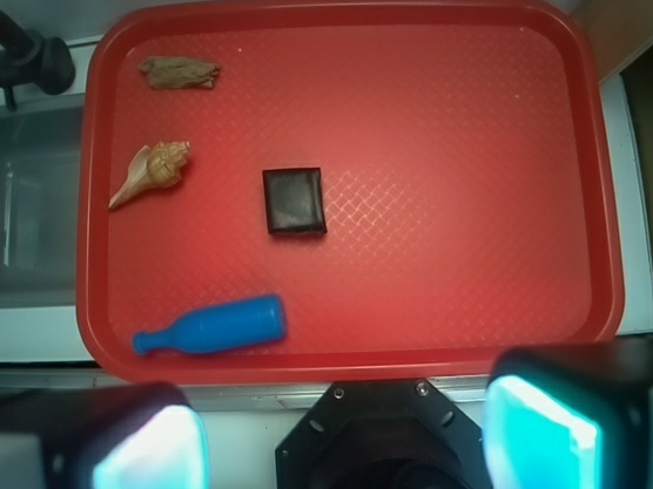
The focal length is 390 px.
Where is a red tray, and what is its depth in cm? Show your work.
Pixel: (462, 122)
Edges: (80, 195), (611, 180)
Span in pixels = sqrt((611 - 80)^2 + (195 - 180)^2) = 531 px
Real span ≈ 41.5 cm
Depth = focal length * real span / span in pixels = 390 * 41.5 / 531 = 30.5 cm
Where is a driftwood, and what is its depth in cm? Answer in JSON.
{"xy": [179, 72], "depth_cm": 29.9}
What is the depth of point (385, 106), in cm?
31.0
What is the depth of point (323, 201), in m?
0.302
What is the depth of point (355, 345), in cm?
29.1
